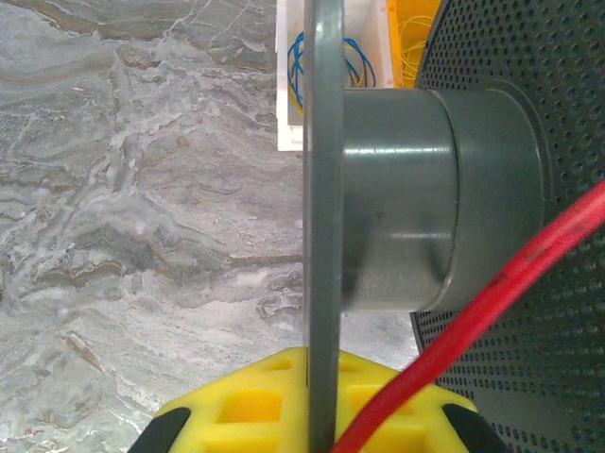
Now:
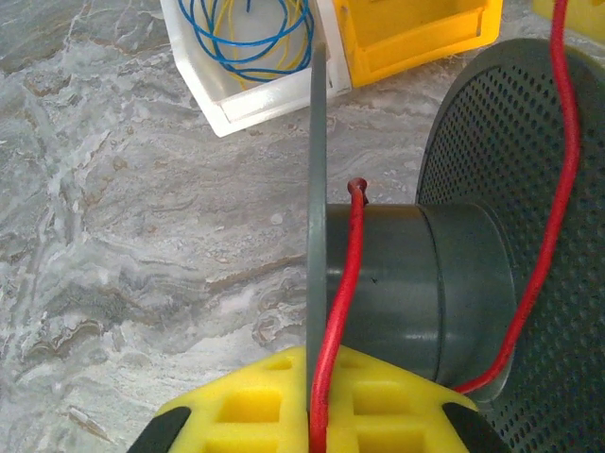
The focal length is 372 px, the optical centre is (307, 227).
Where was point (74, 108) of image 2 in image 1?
[156, 86]
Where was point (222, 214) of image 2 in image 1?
[258, 208]
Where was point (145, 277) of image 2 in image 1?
[177, 238]
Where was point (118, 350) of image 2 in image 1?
[134, 293]
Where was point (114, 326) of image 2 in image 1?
[137, 271]
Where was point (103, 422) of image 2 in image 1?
[100, 352]
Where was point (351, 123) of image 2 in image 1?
hidden
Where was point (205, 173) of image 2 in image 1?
[253, 172]
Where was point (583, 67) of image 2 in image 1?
moved
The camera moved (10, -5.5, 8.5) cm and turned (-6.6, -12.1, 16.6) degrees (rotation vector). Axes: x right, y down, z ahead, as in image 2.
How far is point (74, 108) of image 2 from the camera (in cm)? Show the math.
In image 1: (156, 86)
Lens distortion: small
Without the rotation = (156, 86) rotated by (6.6, 12.1, -16.6) degrees = (198, 85)
Disparity in x = 198 - 74 = 124 px
Pixels from centre = 198 - 307 = -109 px
Depth = (focal length · move right - pixels from centre · move ahead) / disparity = (372 · 10 - (-109) · 8.5) / 124 = (3720 - (-926.5)) / 124 = 4646.5 / 124 = 37.5 cm
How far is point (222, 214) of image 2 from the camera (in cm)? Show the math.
In image 1: (258, 208)
Lens distortion: small
Without the rotation = (258, 208) rotated by (6.6, 12.1, -16.6) degrees = (326, 169)
Disparity in x = 326 - 222 = 104 px
Pixels from centre = 326 - 307 = 19 px
Depth = (focal length · move right - pixels from centre · move ahead) / disparity = (372 · 10 - 19 · 8.5) / 104 = (3720 - 161.5) / 104 = 3558.5 / 104 = 34.2 cm
